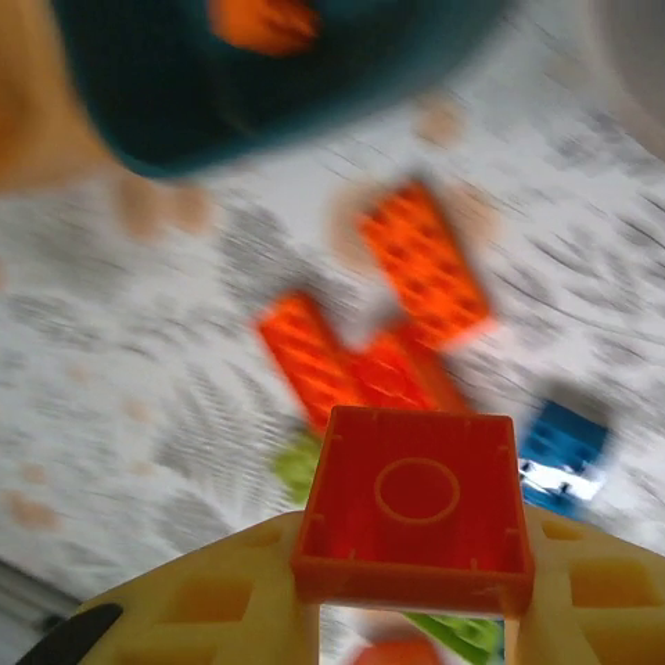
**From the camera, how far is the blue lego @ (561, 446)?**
19.6 cm.

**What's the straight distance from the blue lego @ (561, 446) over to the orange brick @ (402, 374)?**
6.6 cm.

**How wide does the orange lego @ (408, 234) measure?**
3.1 cm.

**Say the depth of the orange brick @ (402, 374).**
21.8 cm.

